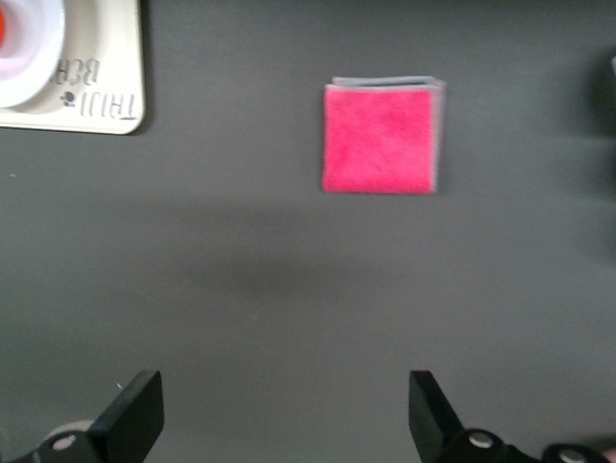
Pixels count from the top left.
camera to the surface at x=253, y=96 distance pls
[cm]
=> approx. 48.2 centimeters
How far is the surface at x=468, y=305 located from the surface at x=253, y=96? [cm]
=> approx. 35.1 centimeters
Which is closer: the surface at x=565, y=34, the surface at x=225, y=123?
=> the surface at x=565, y=34
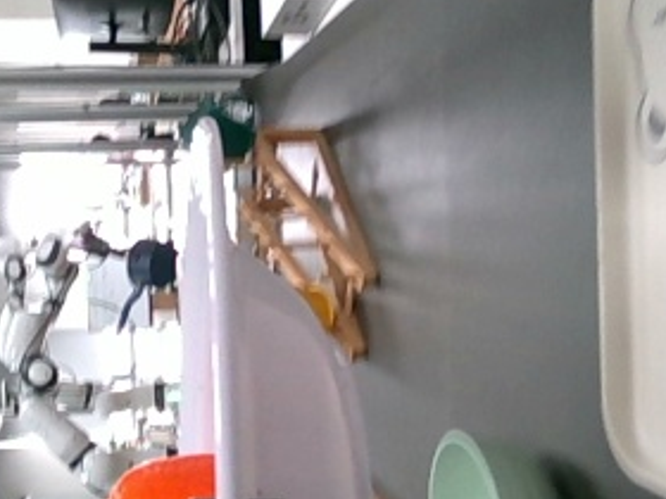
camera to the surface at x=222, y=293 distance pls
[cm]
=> approx. 17.6 centimeters
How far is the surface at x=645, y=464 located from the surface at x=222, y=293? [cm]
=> approx. 33.9 centimeters
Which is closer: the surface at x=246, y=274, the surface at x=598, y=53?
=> the surface at x=246, y=274
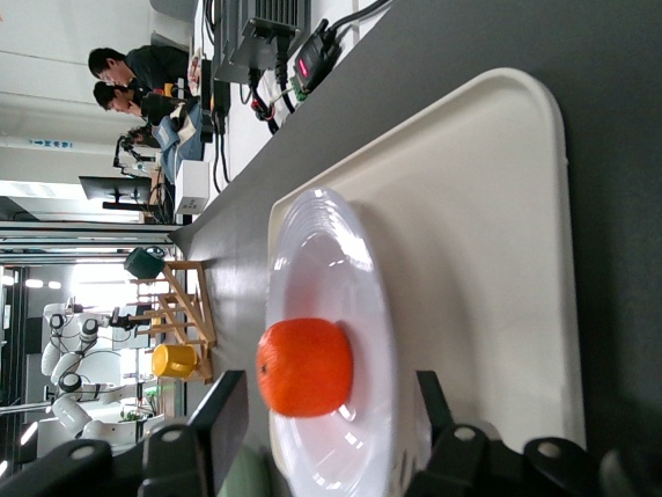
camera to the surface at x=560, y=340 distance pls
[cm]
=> approx. 15.9 centimeters
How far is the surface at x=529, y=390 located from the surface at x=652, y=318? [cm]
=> approx. 5.6 centimeters
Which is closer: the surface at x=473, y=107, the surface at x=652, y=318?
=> the surface at x=652, y=318
